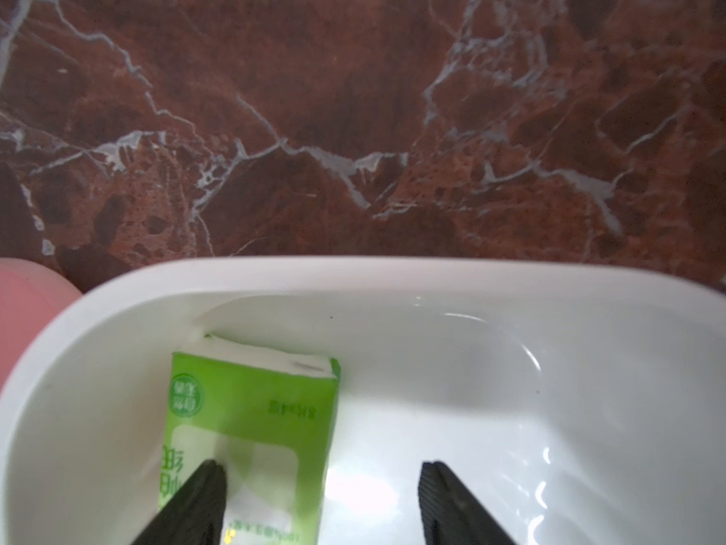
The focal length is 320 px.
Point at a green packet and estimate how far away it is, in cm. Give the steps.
Position in the image: (253, 400)
Endpoints: (164, 449), (325, 468)
Size in the image = √((325 − 164)² + (468 − 449)²) = 162 px
Physical size ≈ 4.9 cm
Distance from the camera = focal length × physical size ÷ size in the image = 320 × 4.9 ÷ 162 = 9.7 cm
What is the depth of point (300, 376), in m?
0.09
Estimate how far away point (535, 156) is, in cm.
11.2
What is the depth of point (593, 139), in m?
0.11
